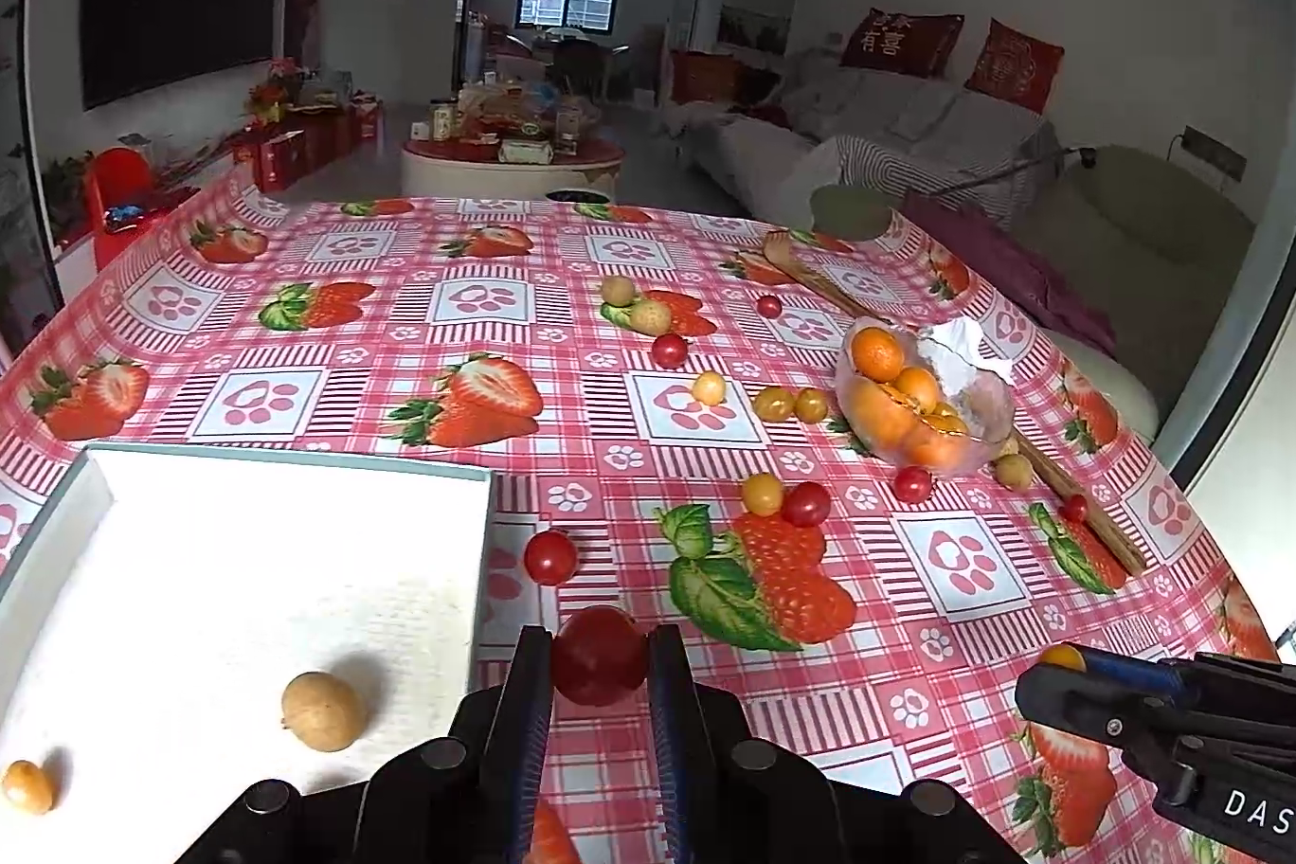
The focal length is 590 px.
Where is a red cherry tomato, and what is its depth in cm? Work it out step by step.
Position in the image: (597, 650)
Edges: (599, 605), (599, 706)
Span in the image = 706 - 605 = 101 px
Physical span ≈ 2.2 cm
Depth = focal length · physical span / span in the image = 590 · 2.2 / 101 = 12.9 cm
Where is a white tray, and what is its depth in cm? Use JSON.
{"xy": [134, 650], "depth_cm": 16.7}
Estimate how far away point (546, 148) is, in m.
1.475
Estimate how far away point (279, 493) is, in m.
0.217
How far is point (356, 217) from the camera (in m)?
0.507
